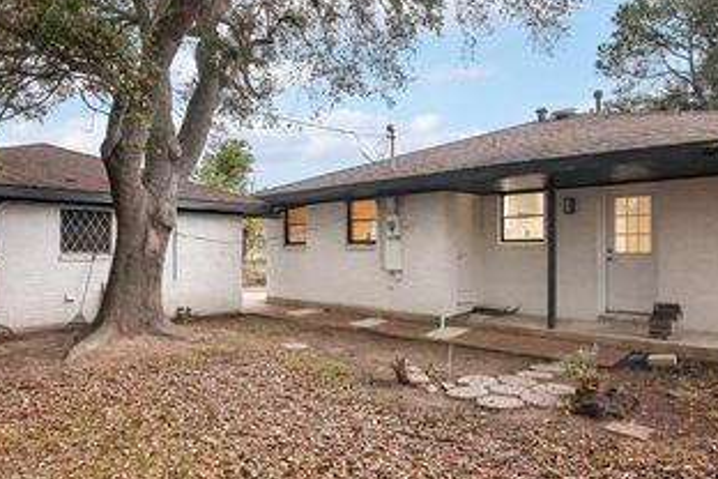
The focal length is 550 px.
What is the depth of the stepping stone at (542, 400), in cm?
562.7
